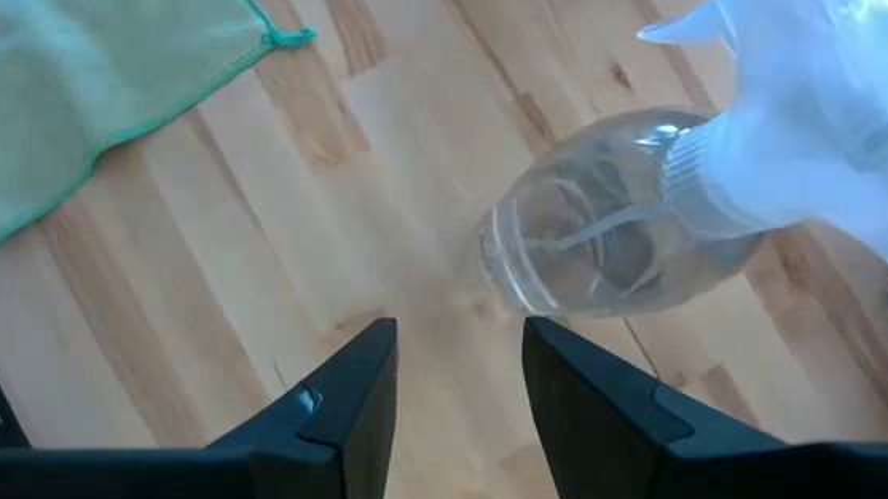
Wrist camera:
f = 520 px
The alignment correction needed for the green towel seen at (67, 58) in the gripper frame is 24 centimeters left and 6 centimeters up.
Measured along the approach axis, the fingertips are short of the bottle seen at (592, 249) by 7 centimeters.
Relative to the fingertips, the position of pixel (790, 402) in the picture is lower.
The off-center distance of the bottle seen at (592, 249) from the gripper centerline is 4 centimeters right.
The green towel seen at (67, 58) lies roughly 35 centimeters from the fingertips.
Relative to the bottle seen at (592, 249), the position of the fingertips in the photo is lower.
